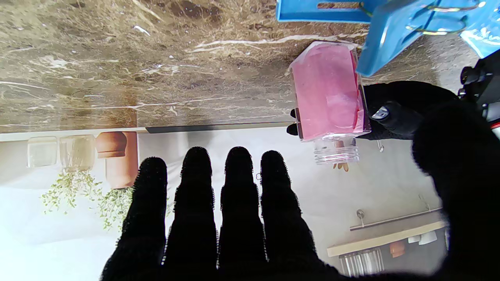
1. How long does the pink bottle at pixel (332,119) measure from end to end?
134 millimetres.
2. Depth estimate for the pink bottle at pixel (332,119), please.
225 millimetres.
